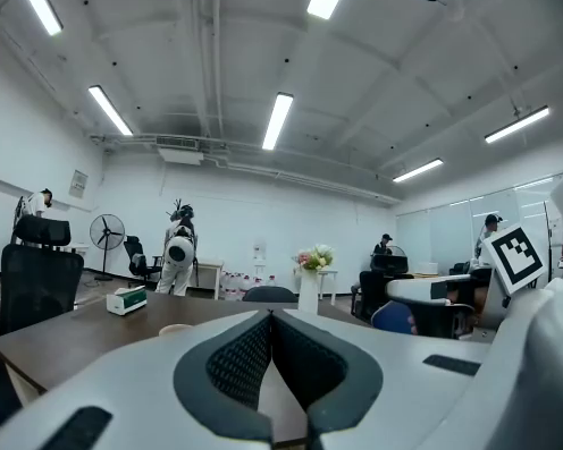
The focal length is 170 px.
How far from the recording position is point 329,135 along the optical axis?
3.571 m

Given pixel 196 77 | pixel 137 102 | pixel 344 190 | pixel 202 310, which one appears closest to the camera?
pixel 202 310

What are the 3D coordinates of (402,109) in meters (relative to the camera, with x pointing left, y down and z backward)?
(-2.281, -2.132, -2.507)

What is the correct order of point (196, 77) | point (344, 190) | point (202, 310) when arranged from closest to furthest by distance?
point (202, 310), point (196, 77), point (344, 190)

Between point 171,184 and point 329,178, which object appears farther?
point 329,178

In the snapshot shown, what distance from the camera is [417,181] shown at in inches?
162.84

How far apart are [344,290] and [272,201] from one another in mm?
2798

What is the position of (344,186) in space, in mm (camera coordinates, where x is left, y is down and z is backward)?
(-1501, -914, -3943)

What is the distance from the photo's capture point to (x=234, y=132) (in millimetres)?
3362

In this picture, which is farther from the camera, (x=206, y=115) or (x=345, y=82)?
(x=206, y=115)

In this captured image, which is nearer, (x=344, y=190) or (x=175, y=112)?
(x=175, y=112)

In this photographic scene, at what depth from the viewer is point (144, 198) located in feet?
10.077

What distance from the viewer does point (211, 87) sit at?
2174mm

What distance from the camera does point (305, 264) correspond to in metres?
0.720

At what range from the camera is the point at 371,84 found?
215.6 cm

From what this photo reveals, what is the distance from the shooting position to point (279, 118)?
6.837 ft

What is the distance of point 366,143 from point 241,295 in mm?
4347

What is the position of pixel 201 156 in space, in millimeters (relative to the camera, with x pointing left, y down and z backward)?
(1580, -1374, -3075)

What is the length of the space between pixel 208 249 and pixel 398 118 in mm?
4698

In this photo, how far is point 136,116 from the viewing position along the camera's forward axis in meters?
2.336

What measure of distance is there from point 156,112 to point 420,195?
6.447m

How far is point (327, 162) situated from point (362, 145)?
3.189ft

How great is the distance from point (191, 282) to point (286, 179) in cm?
302.5
